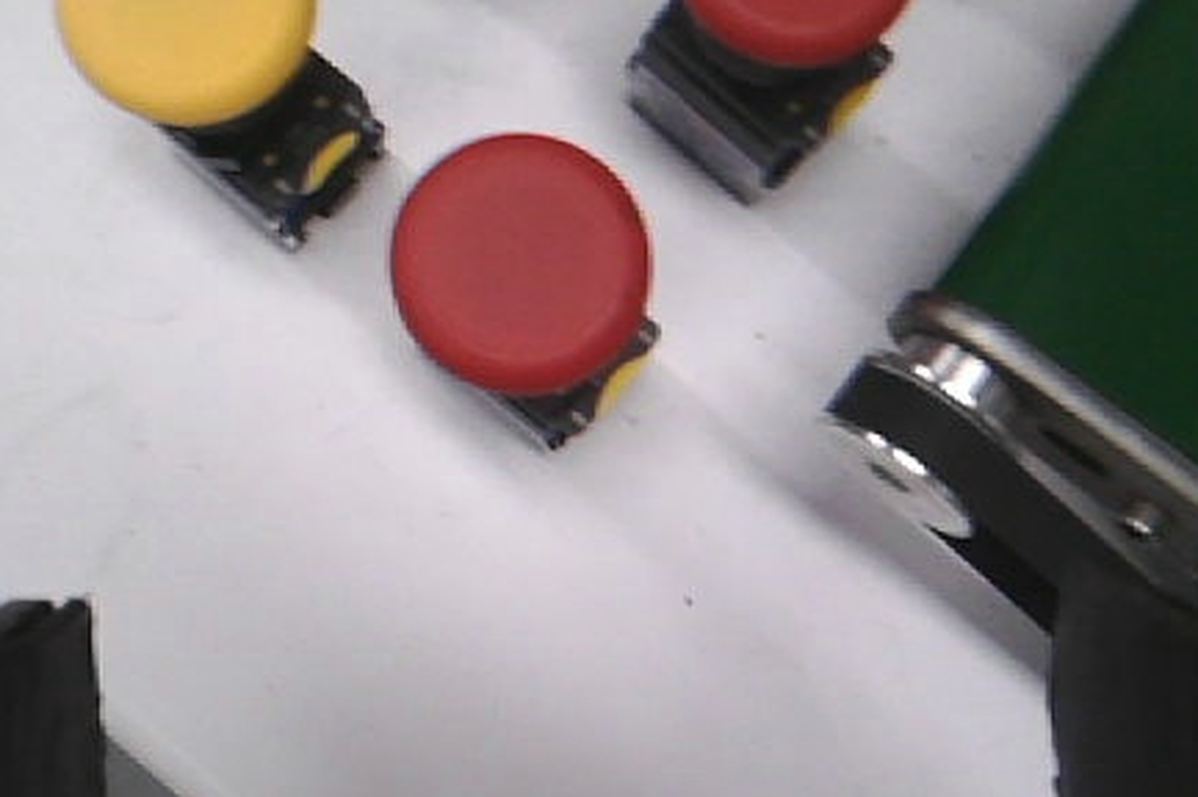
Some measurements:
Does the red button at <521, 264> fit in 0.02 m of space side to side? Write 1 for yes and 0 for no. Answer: 0
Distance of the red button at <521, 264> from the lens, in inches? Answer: ~7.7 in
